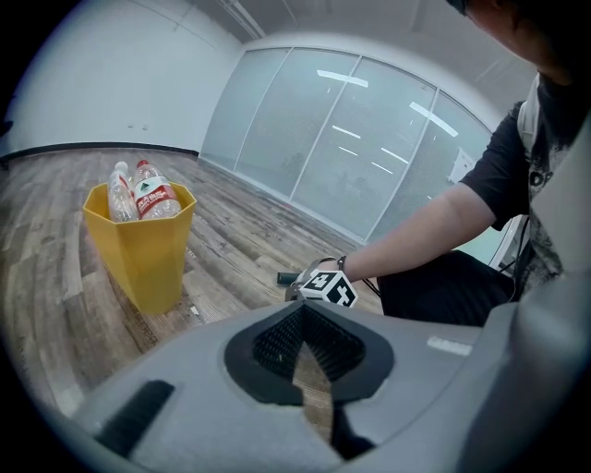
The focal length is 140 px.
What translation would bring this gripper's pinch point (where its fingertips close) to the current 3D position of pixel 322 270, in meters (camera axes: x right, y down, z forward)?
(0.042, 0.026, 0.198)

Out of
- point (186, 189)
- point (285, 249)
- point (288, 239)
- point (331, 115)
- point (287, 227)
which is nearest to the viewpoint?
point (186, 189)

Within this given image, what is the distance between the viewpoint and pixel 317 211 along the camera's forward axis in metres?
1.846

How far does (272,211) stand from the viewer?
1.328 meters

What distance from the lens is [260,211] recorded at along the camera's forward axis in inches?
46.98

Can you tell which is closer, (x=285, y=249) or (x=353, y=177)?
(x=285, y=249)

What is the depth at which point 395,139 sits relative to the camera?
133.2 cm

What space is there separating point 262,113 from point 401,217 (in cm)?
247.9

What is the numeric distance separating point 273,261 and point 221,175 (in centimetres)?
166.8

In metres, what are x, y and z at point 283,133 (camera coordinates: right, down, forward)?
(-0.246, -1.430, 1.719)

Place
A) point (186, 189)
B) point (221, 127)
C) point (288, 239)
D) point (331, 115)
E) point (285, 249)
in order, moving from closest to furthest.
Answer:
1. point (186, 189)
2. point (285, 249)
3. point (288, 239)
4. point (331, 115)
5. point (221, 127)

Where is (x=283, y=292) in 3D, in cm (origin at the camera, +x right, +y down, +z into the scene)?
(-6.4, 22.5, 52.2)

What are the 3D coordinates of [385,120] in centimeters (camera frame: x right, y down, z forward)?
(106.0, -142.9, 129.9)

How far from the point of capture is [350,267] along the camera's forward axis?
11.37 inches

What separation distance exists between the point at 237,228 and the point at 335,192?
134.7 centimetres

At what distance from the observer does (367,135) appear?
1.427 meters

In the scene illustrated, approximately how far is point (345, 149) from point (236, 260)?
5.761 ft

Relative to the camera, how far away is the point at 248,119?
179.5 centimetres

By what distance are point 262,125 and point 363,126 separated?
4.694 ft

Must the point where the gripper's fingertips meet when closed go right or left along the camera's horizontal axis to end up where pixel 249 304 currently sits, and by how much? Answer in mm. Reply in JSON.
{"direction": "left", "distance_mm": 171}

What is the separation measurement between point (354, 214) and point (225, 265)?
160.3 cm

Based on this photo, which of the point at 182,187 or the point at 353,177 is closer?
the point at 182,187

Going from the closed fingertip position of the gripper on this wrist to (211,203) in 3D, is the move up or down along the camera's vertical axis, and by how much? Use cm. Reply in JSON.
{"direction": "up", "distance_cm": 27.3}

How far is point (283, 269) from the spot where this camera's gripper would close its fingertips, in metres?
0.562

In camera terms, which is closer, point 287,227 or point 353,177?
point 287,227

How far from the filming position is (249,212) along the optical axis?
105.9cm

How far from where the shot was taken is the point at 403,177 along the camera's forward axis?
4.675ft
